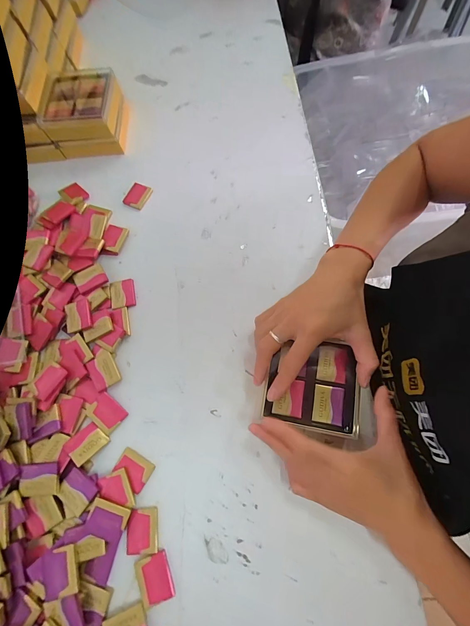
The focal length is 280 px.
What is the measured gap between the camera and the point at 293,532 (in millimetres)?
288

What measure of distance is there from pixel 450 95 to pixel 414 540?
2.793 feet

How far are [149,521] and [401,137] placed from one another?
886 millimetres

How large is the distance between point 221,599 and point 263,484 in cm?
10.9

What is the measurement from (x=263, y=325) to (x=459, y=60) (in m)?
0.779

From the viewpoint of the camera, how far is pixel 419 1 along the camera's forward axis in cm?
137.0

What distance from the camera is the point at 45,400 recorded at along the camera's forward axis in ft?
1.063

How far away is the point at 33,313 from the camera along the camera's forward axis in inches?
14.19

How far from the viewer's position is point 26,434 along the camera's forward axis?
31.0 centimetres

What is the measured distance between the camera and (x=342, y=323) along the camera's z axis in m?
0.278

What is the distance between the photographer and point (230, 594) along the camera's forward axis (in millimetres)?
274

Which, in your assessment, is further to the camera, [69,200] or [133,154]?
[133,154]

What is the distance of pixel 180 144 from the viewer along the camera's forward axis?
0.456m

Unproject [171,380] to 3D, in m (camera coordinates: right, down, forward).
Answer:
(-0.077, 0.082, 0.337)

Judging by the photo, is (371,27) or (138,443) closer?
(138,443)

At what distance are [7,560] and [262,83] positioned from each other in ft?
2.402

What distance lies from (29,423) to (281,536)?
0.299 metres

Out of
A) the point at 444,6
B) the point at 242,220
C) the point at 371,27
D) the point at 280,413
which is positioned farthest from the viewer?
the point at 444,6

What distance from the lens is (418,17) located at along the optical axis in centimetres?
146.0

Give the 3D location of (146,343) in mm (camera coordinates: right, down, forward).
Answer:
(-111, 39, 351)

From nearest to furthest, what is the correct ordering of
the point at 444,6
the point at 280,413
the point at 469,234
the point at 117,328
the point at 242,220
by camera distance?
the point at 469,234 < the point at 280,413 < the point at 117,328 < the point at 242,220 < the point at 444,6

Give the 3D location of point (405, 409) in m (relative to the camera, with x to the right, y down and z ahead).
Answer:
(0.174, 0.098, 0.284)
